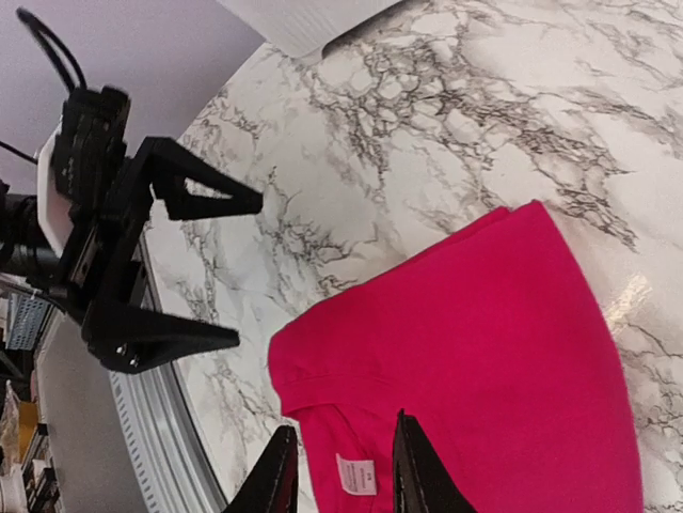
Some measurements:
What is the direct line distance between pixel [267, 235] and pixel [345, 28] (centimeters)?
24.8 centimeters

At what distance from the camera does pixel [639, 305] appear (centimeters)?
17.0 centimeters

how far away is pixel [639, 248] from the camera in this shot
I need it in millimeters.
178 millimeters

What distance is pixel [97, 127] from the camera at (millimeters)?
113 millimeters

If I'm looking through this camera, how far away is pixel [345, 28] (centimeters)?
36.1 centimeters

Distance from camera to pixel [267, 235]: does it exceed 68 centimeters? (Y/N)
N

